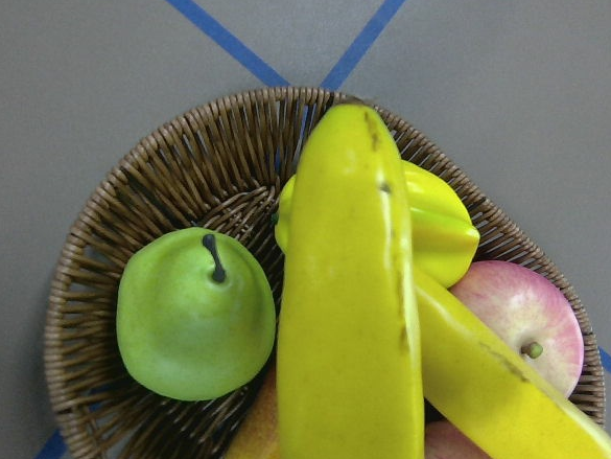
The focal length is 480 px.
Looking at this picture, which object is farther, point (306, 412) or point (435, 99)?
point (435, 99)

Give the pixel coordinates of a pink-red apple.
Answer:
[512, 313]

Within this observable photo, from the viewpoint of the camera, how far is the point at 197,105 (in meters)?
0.268

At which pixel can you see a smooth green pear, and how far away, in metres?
[193,313], 0.184 metres

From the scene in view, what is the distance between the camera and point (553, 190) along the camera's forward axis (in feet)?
1.099

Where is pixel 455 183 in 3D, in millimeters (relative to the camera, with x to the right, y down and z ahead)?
(83, -25, 265)

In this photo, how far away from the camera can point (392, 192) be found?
0.127 metres

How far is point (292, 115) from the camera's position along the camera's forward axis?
0.250 metres

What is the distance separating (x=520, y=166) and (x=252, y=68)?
0.629 ft

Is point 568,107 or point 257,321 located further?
point 568,107

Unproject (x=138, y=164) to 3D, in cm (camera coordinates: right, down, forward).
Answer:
(-7.6, -3.0, 22.1)

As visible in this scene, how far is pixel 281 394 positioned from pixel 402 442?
1.32 inches

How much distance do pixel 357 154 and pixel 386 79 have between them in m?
0.190

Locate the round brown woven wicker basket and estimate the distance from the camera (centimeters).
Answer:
(137,187), 22.6 centimeters

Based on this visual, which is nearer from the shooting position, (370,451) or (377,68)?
(370,451)

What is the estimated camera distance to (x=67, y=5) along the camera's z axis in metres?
0.252

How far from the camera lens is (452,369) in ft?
0.612

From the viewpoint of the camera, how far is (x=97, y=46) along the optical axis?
10.06 inches

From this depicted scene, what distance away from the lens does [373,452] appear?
0.116 m

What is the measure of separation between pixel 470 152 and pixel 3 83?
27.2 centimetres
